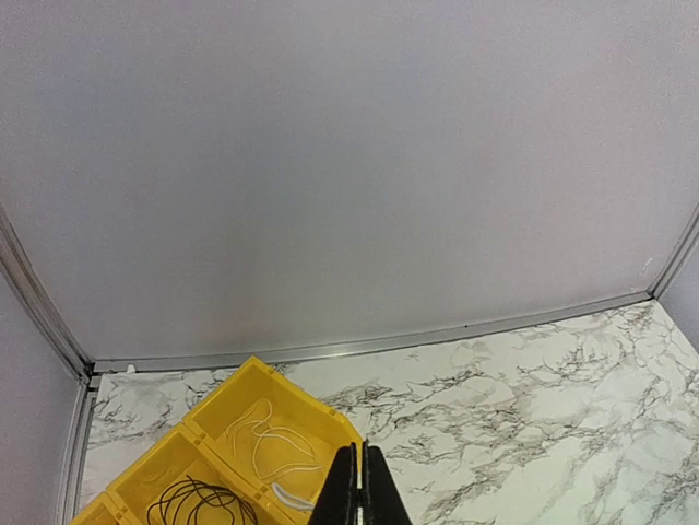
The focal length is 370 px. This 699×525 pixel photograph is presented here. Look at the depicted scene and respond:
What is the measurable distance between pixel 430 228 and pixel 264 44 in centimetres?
28.0

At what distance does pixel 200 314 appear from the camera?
464 mm

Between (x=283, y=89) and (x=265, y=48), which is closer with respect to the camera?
(x=265, y=48)

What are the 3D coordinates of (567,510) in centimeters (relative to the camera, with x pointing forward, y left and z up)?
(34.6, -26.8, -30.4)

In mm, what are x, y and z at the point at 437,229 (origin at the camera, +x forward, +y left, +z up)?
(446, -100, 50)

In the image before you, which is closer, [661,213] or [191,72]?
[191,72]

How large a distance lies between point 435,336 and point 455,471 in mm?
222

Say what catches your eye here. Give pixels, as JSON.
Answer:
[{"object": "cables", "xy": [202, 504]}]

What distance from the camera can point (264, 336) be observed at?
514 mm

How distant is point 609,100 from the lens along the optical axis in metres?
0.359

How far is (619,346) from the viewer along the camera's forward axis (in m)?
0.555

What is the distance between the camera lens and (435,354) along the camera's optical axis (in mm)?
539

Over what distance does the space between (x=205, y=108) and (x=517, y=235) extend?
16.47 inches

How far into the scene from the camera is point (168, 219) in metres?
0.366

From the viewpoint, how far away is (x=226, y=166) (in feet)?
1.124

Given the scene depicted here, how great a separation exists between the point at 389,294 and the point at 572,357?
34.0cm

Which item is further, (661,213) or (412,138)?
(661,213)

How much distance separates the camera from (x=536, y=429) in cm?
44.0
